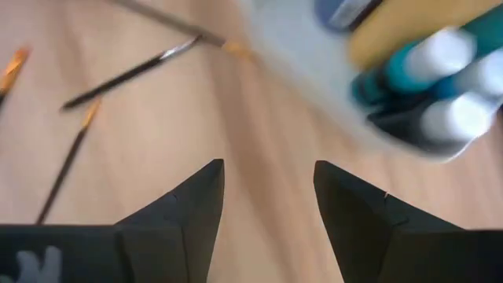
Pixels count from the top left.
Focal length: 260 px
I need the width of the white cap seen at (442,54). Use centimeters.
2.7 cm.
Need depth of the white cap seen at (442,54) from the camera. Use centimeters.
15.1 cm.
